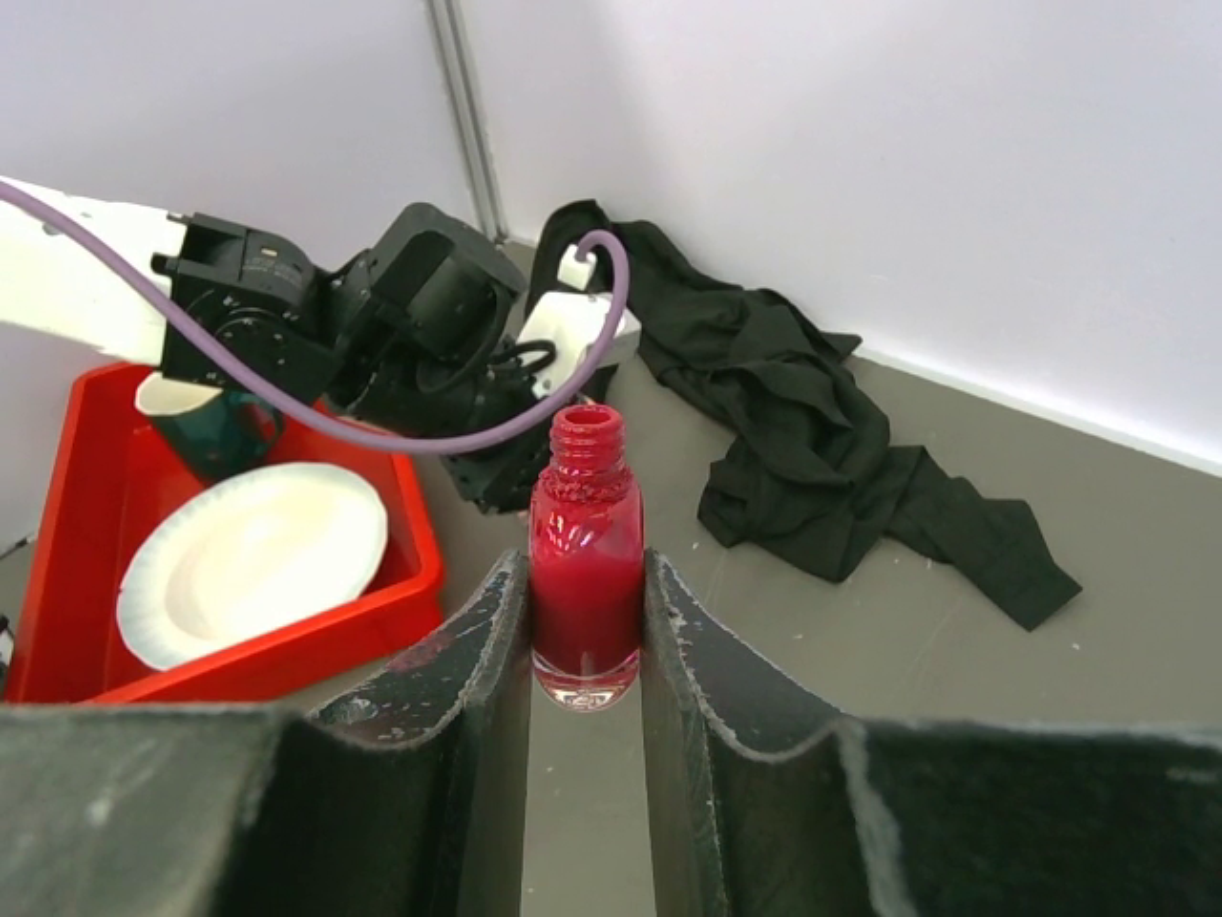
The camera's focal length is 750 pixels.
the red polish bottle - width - 1.9 cm.
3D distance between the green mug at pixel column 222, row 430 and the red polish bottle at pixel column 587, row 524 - 64.6 cm.
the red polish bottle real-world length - 5.5 cm.
